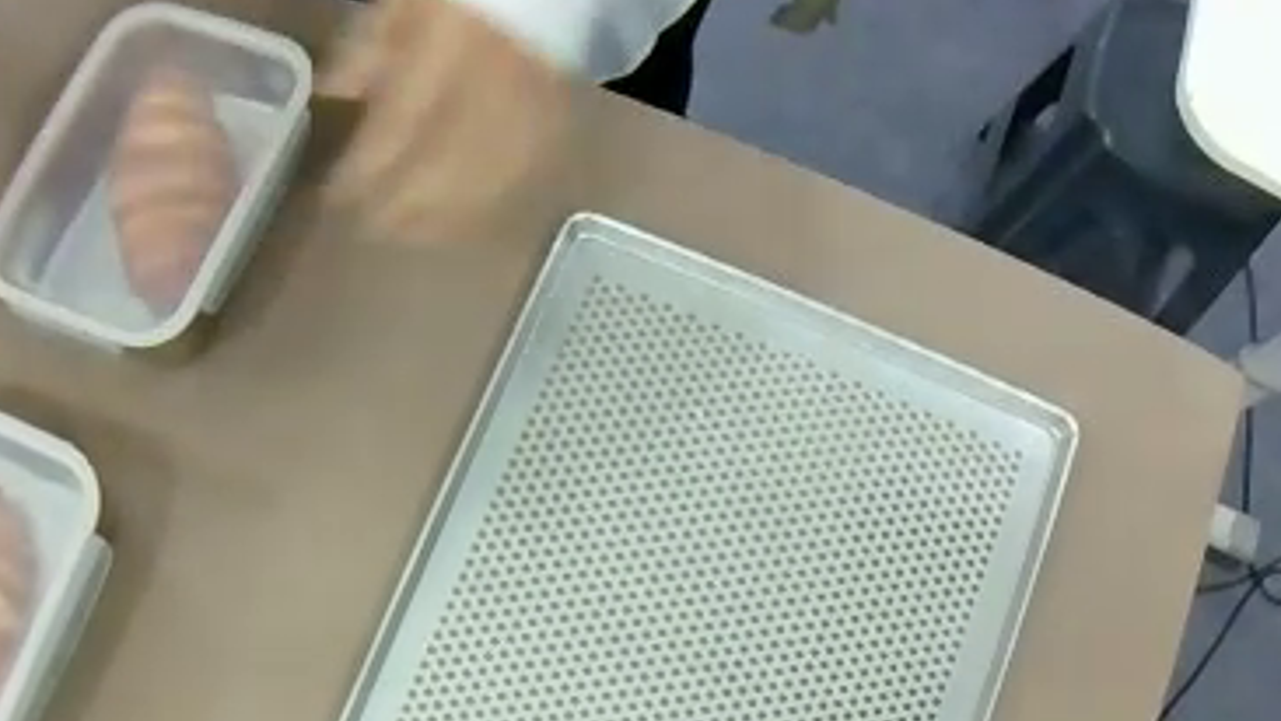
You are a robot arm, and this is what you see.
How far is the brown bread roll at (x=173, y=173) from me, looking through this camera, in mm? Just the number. 674
